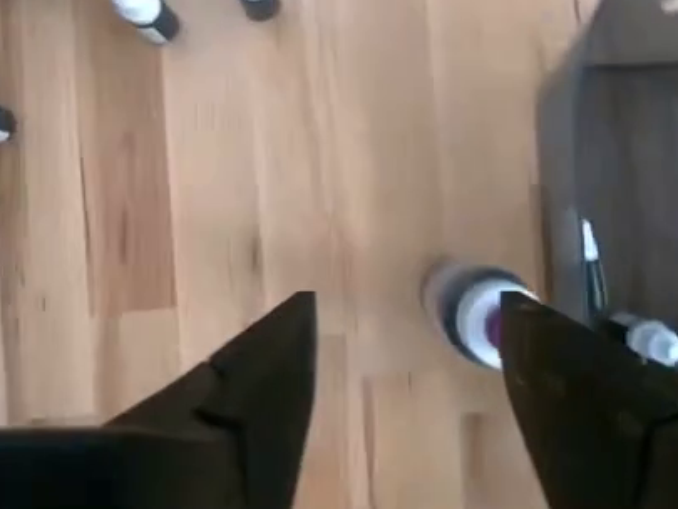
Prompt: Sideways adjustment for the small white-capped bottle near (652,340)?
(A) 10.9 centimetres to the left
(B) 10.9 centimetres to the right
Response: (B) 10.9 centimetres to the right

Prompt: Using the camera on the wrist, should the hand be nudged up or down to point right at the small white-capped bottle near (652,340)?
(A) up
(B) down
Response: (B) down

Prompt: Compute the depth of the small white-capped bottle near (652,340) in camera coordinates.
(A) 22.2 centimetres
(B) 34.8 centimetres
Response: (A) 22.2 centimetres

